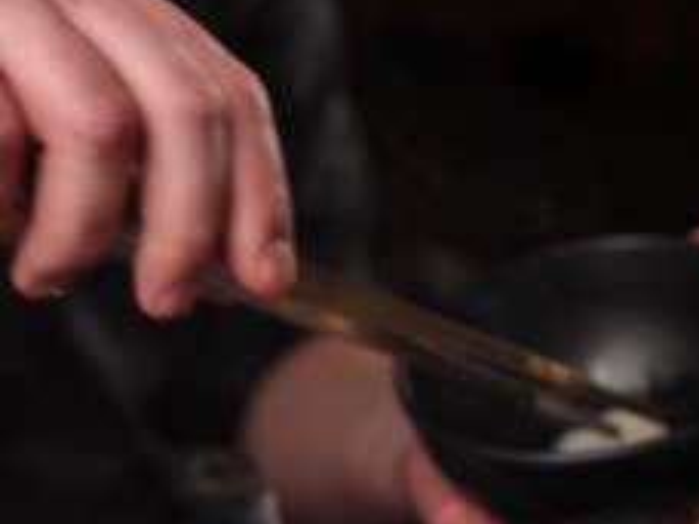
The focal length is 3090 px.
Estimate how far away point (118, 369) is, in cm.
118.8
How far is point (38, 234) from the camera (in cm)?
80.8
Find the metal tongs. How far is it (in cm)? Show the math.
Location: (430, 344)
Edges: (124, 240), (663, 424)
Span in pixels = sqrt((663 - 124)^2 + (424 - 240)^2) = 570 px
True span: about 16.9 cm
Distance = focal length * true span / span in pixels = 3090 * 16.9 / 570 = 91.6 cm
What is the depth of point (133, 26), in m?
0.813
